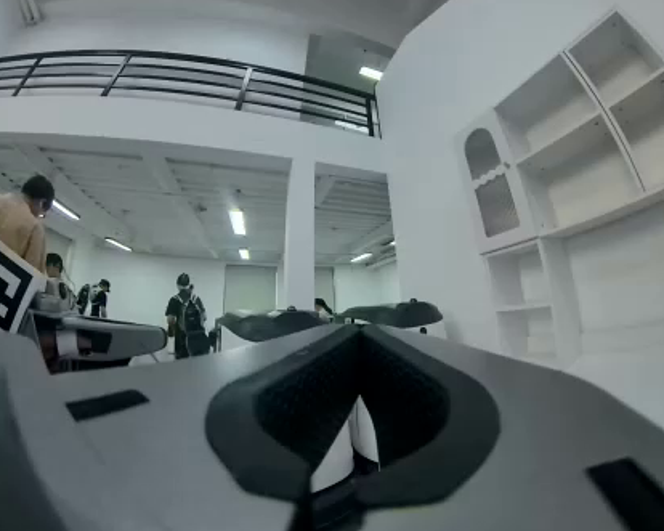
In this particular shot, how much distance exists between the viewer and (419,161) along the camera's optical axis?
1858 millimetres

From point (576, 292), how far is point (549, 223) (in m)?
0.334

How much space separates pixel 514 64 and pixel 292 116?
2386 mm

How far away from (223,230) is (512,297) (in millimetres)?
5000

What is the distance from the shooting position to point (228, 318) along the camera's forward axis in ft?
3.901

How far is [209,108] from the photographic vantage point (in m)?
1.918

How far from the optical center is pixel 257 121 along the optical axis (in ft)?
6.755

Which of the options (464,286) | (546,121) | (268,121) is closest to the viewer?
(546,121)

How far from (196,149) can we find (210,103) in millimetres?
823

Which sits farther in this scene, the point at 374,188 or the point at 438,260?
the point at 374,188

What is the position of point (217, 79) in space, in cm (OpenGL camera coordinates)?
(-148.7, 213.8, -228.2)

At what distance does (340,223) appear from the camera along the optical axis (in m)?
4.667

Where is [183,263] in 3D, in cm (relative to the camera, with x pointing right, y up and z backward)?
(-441.3, -10.6, -691.3)

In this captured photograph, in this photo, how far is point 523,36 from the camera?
0.714 metres

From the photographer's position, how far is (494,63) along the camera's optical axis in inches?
37.95

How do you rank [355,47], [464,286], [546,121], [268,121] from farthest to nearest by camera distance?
[355,47]
[268,121]
[464,286]
[546,121]

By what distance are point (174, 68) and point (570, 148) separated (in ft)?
12.480

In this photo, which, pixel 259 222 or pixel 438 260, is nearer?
pixel 438 260

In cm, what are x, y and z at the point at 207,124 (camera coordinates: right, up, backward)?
(-120.1, 123.3, -190.3)

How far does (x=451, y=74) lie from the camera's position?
1.350m

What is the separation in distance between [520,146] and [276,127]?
82.94 inches

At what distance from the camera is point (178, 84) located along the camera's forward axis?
2137 millimetres

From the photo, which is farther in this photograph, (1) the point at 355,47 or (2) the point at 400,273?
(1) the point at 355,47
